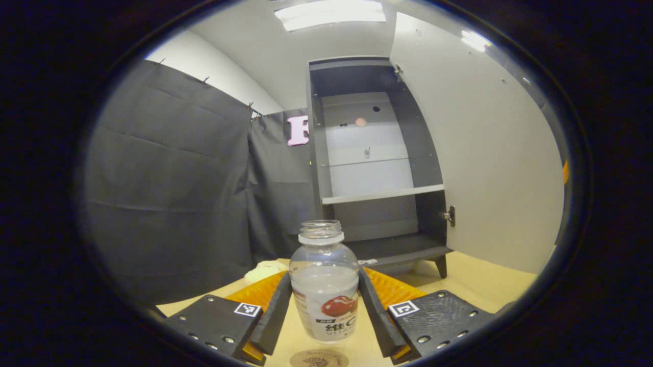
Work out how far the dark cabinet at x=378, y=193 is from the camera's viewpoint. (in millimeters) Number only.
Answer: 389
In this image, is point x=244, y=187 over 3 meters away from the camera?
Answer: no
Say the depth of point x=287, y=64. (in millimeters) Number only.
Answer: 1685
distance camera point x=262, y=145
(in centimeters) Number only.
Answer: 116.5
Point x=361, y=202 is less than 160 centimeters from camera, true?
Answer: yes
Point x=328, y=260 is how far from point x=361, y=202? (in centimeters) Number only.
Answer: 58.3
